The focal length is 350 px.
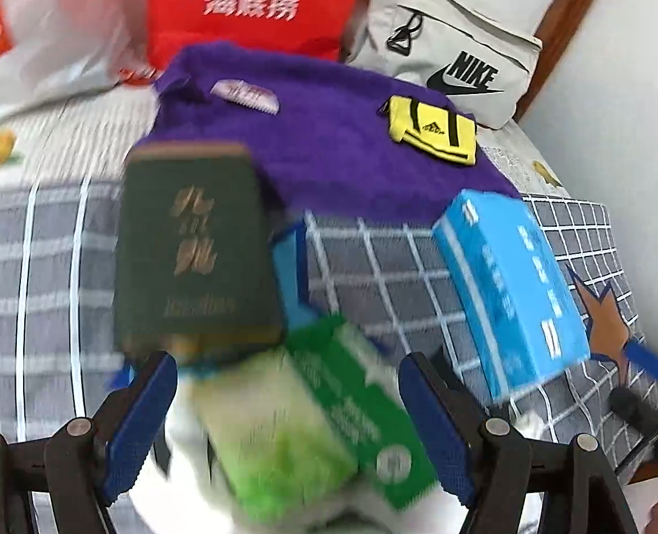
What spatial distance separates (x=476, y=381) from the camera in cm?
23.8

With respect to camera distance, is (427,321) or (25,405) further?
(427,321)

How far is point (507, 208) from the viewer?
0.854 ft

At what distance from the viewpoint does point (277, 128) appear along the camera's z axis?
29.7 cm

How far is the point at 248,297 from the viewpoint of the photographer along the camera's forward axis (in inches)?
5.91

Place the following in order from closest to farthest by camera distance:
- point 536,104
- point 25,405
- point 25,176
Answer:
point 25,405
point 25,176
point 536,104

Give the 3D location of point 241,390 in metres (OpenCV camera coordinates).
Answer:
(-0.040, 0.059, 0.153)

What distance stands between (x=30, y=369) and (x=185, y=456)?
11.1cm

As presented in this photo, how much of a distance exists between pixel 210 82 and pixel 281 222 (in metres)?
0.191

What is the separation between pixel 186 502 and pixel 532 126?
34.46 inches

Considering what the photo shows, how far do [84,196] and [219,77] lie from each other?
206 mm

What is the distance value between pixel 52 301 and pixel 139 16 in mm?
328

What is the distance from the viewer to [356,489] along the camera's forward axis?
14.6 centimetres

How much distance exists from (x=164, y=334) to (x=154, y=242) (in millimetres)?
46

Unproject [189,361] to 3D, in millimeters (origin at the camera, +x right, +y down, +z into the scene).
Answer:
(-67, 46, 153)

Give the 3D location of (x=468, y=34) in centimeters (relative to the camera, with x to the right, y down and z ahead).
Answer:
(20.0, -30.9, 36.2)

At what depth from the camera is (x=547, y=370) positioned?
0.193 metres

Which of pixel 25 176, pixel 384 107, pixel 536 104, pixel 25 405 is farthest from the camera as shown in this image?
pixel 536 104

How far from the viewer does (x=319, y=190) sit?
0.807 feet

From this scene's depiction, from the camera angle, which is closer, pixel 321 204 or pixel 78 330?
pixel 78 330

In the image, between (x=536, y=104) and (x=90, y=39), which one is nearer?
(x=90, y=39)

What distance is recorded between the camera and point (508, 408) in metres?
0.230

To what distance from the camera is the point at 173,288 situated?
139 millimetres
